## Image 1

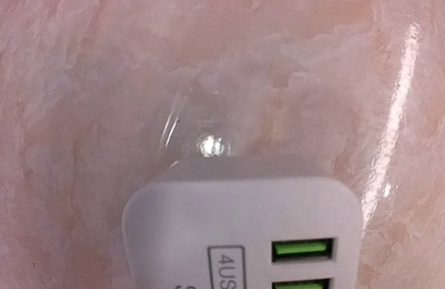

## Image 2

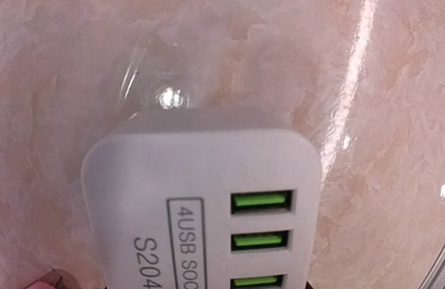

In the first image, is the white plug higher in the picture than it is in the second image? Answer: no
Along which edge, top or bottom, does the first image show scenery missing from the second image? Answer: top
